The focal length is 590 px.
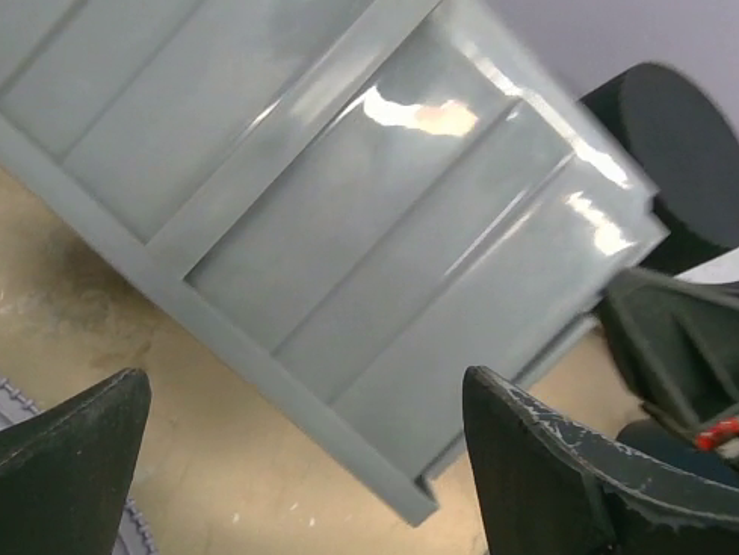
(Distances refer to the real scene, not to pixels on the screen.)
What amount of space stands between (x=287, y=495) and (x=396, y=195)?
14.97 inches

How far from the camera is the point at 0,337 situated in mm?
438

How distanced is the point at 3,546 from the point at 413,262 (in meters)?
0.172

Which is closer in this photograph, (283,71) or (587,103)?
(283,71)

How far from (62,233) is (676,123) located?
54.4 centimetres

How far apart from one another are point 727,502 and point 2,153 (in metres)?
0.225

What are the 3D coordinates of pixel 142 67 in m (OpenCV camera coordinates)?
(-0.081, -0.075, 0.205)

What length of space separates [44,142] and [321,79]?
10.3cm

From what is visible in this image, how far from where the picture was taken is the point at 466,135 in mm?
226

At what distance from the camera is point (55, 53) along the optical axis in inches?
7.92

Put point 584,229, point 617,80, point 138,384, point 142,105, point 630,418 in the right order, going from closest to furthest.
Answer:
point 138,384 < point 142,105 < point 584,229 < point 617,80 < point 630,418

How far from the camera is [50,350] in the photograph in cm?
45.5

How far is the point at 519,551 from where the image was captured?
10.5 centimetres

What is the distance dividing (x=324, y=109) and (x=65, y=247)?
0.370 metres

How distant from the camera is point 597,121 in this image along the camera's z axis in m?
0.508

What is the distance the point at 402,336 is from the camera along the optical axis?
23.5cm

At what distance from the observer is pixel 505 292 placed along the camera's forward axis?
0.237 metres

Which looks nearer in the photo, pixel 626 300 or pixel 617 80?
pixel 626 300

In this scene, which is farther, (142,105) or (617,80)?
(617,80)

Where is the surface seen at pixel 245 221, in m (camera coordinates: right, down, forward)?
(-0.046, -0.021, 0.217)

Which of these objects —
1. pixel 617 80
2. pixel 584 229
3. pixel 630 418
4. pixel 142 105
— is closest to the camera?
pixel 142 105

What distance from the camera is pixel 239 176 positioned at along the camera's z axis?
0.684 feet

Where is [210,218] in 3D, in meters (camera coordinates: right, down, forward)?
(-0.058, -0.021, 0.211)
